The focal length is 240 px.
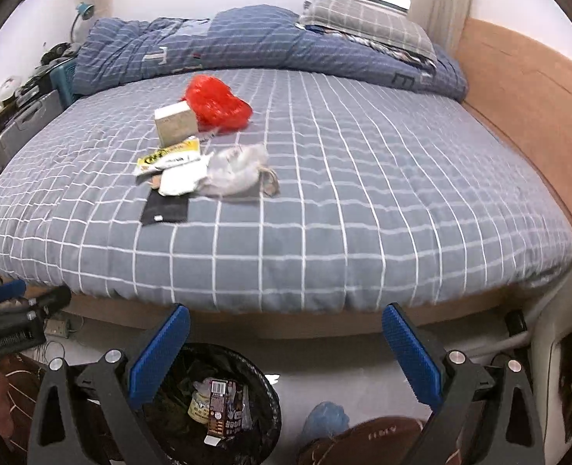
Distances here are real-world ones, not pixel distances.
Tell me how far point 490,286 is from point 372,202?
248 millimetres

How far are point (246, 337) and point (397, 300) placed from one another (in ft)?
0.960

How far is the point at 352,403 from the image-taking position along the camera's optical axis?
0.539m

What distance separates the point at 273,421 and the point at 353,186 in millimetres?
414

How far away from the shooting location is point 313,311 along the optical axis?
0.265 metres

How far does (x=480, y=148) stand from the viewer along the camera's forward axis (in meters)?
0.529

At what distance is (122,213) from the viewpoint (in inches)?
10.13

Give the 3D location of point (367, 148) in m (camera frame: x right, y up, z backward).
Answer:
(0.152, 0.156, -0.408)

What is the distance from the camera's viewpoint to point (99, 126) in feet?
1.483

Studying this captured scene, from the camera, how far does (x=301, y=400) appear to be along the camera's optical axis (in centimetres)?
54.3

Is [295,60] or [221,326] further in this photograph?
[295,60]

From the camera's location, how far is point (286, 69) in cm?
84.9

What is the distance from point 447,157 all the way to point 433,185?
15.7 centimetres

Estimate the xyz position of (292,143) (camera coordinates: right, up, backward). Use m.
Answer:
(0.011, 0.152, -0.390)

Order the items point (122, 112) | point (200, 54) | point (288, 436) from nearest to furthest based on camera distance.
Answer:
point (288, 436), point (122, 112), point (200, 54)

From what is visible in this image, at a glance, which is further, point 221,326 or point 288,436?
point 288,436

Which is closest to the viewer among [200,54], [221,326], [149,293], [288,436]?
[149,293]

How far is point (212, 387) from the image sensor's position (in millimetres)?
472

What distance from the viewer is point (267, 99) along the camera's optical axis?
1.811 feet

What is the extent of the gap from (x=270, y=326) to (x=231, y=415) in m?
0.319

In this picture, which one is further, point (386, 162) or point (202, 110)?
point (386, 162)

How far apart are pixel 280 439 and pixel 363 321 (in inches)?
17.44

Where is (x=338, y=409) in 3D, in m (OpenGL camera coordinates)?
(0.140, -0.476, -0.503)
